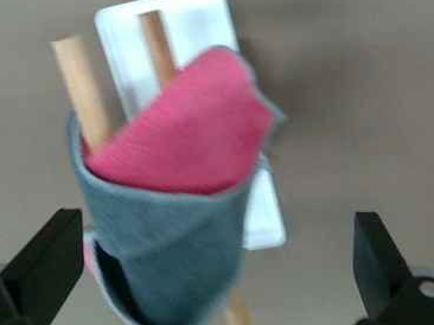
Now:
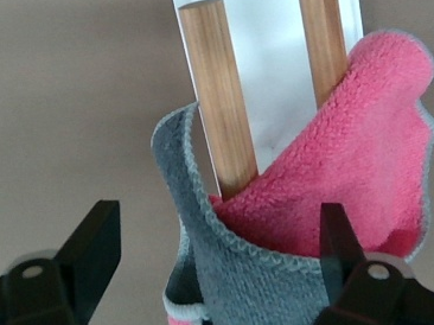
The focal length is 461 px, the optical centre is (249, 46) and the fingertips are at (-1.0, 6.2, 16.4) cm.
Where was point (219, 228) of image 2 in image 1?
[85, 173]
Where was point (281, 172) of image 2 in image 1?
[122, 139]
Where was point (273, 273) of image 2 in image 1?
[119, 200]
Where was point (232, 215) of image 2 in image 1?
[92, 165]
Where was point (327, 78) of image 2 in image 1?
[163, 80]
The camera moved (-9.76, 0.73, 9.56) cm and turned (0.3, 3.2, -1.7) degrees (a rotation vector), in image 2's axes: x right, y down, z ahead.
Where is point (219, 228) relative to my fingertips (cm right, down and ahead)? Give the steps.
In image 1: (85, 173)
Lens distortion: small
Corrected for the turn = (85, 173) rotated by (-0.3, -3.2, 1.7) degrees = (51, 173)
Shift in x = 51 - 219 = -168 px
Pixels from centre = 51 - 249 = -198 px
Depth = (focal length * move right - pixels from centre * move ahead) / shift = (461 * (-9.76) - (-198) * 9.56) / (-168) = (-4499.36 - (-1892.88)) / (-168) = -2606.48 / (-168) = 15.5 cm
Right of the camera = (x - centre x) * depth / focal length = (219 - 249) * 15.5 / 461 = -1.0 cm
Down from the camera = (y - centre y) * depth / focal length = (228 - 46) * 15.5 / 461 = 6.1 cm
Offset = (right, down, depth) - fingertips = (-1.0, 6.1, 15.5) - (-1.0, 6.2, 16.4) = (0.0, -0.1, -0.9) cm
Is that point where the fingertips would close? yes
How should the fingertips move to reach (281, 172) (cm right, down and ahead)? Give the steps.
In image 1: (122, 139)
Lens distortion: small
Corrected for the turn = (122, 139) rotated by (-0.3, -3.2, 1.7) degrees = (91, 139)
Shift in x = 91 - 281 = -190 px
Pixels from centre = 91 - 249 = -158 px
Depth = (focal length * move right - pixels from centre * move ahead) / shift = (461 * (-9.76) - (-158) * 9.56) / (-190) = (-4499.36 - (-1510.48)) / (-190) = -2988.88 / (-190) = 15.7 cm
Right of the camera = (x - centre x) * depth / focal length = (281 - 249) * 15.7 / 461 = 1.1 cm
Down from the camera = (y - centre y) * depth / focal length = (172 - 46) * 15.7 / 461 = 4.3 cm
Offset = (right, down, depth) - fingertips = (1.1, 4.3, 15.7) - (-1.0, 6.2, 16.4) = (2.1, -1.9, -0.7) cm
Is that point where the fingertips would close? no
